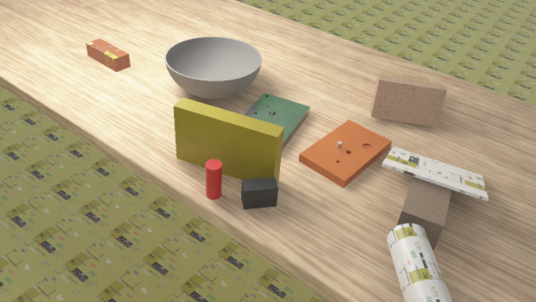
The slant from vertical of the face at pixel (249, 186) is 88°.
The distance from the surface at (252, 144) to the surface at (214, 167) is 7 cm.
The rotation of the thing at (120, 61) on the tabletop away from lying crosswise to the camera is 40°.
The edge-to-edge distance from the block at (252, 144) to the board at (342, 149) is 6 cm.
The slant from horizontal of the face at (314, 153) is 0°.
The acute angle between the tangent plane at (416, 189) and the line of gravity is 90°.
